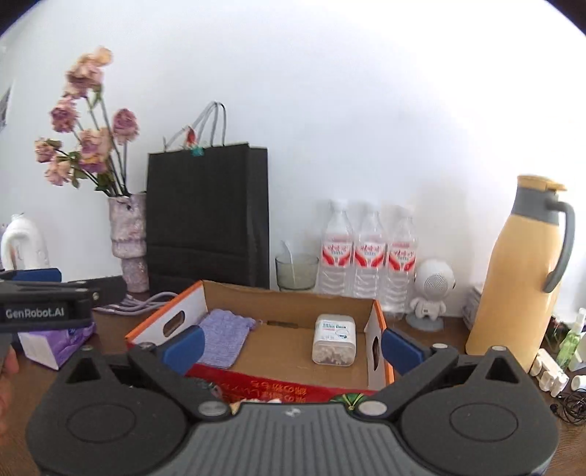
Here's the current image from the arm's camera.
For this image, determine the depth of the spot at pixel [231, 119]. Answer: 51.5 cm
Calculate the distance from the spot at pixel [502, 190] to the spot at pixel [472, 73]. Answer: 25.7 cm
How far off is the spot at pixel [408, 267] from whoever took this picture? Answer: 46.7 cm
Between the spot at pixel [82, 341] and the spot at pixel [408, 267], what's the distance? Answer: 60.1 cm
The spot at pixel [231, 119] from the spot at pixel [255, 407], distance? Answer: 58.6 cm
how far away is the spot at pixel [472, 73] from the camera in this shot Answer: 36.6 cm
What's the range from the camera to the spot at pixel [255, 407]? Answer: 5.6 cm
